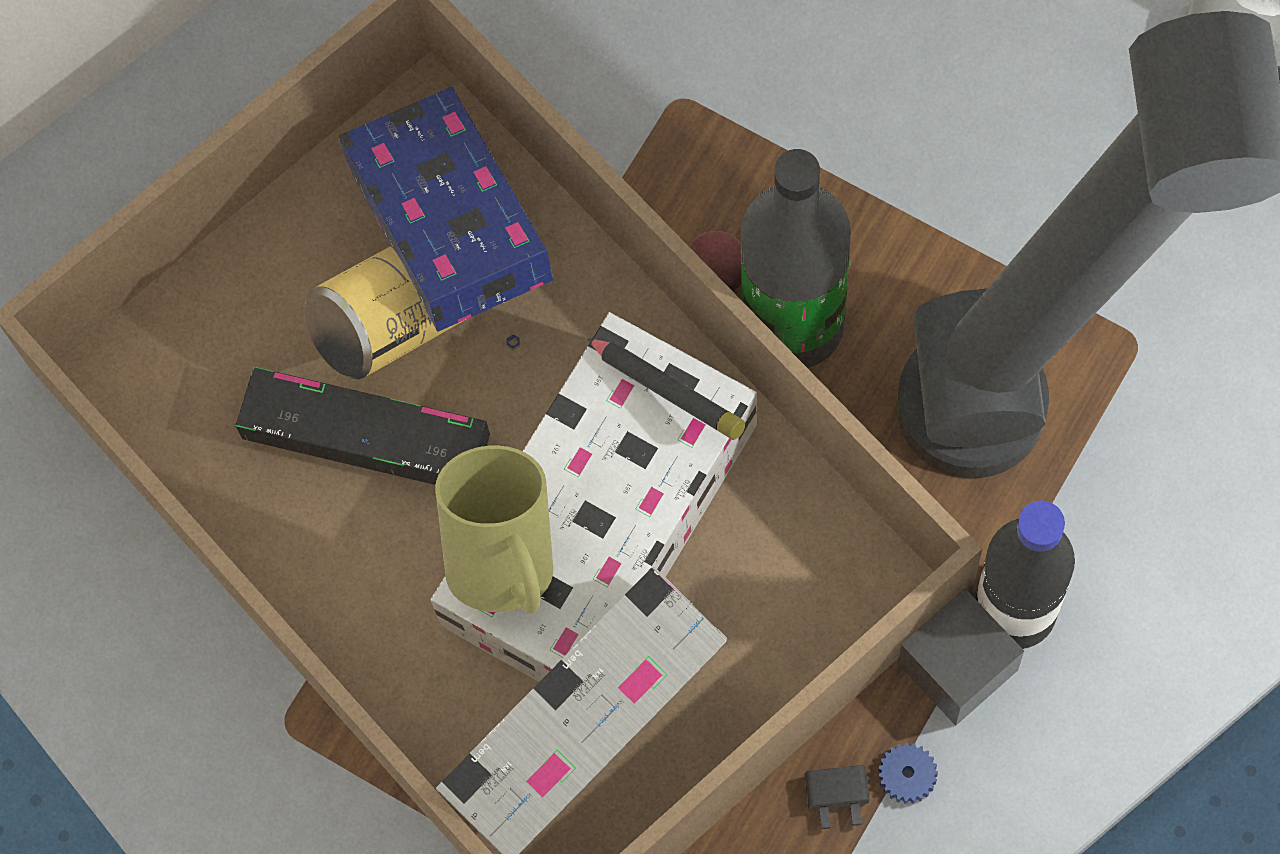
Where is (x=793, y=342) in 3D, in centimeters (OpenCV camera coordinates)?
(11.1, -6.1, 231.0)

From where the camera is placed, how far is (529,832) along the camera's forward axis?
7.062ft

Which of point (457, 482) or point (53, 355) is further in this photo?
point (53, 355)

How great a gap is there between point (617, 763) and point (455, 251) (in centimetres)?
38.4

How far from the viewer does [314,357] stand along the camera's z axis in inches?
93.86

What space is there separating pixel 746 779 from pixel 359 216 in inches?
20.94

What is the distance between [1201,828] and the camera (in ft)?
10.46

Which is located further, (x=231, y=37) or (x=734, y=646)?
(x=231, y=37)

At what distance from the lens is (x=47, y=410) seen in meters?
2.38

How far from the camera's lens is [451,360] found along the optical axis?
93.67 inches

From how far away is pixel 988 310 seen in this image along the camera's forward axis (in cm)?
214.6

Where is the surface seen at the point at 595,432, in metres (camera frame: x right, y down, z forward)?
(-0.032, 0.004, 2.275)

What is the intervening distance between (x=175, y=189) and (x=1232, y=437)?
79.2 centimetres

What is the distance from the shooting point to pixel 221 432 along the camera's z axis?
2369 millimetres

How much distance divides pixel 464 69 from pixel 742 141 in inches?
8.56

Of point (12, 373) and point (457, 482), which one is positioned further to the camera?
point (12, 373)

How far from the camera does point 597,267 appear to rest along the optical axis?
2397 mm
